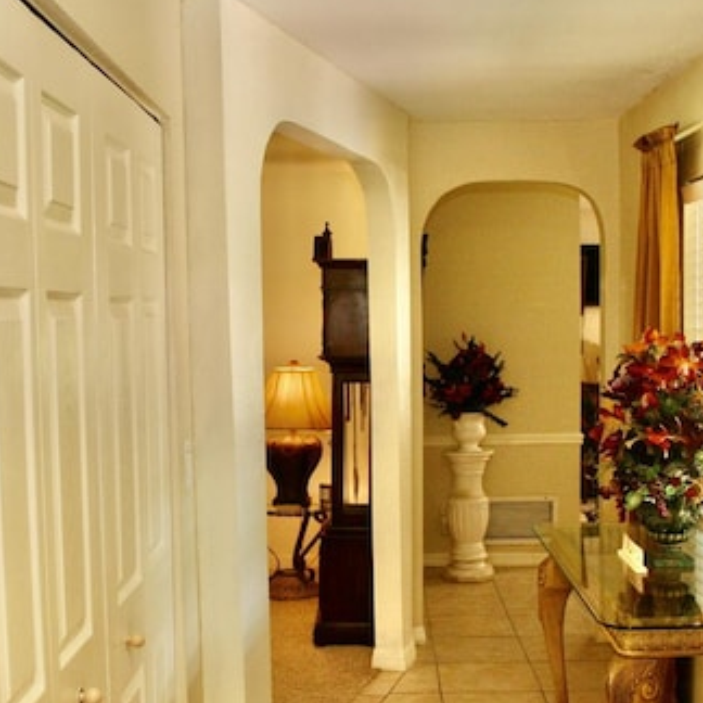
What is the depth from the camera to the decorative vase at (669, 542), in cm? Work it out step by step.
Edges: (634, 523), (697, 523)
Real size parallel to the image plane ≈ 18.4 cm
Size in the image = 697 - 634 = 63 px
Focal length ≈ 1010 px
Depth = focal length · real size / size in the image = 1010 · 18.4 / 63 = 295.0 cm
